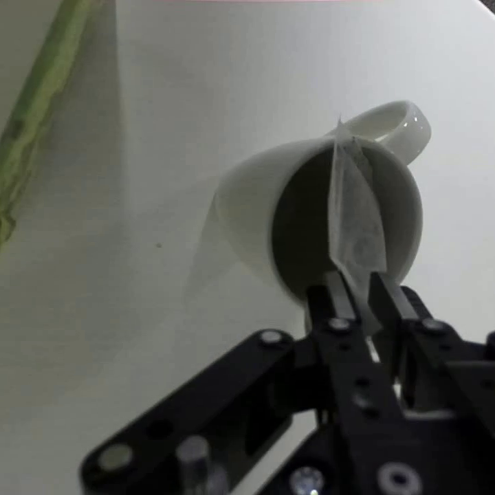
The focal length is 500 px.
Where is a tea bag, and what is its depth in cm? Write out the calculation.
Location: (357, 248)
Opposite edges: (328, 223), (380, 220)
Apparent span = √((380 − 328)² + (223 − 220)²) = 52 px
Physical span ≈ 1.9 cm
Depth = focal length × physical span ÷ apparent span = 500 × 1.9 ÷ 52 = 18.3 cm
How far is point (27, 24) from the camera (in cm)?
12.1
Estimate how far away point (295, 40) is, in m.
0.28
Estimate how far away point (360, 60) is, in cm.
29.8
